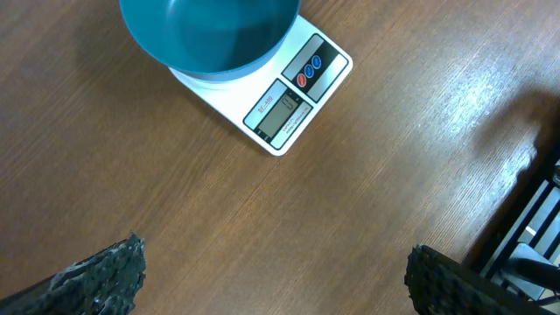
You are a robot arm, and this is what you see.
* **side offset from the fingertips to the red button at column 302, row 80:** right: 1 inch
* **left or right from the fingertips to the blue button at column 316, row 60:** right
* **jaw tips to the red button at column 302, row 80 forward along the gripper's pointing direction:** 11 inches
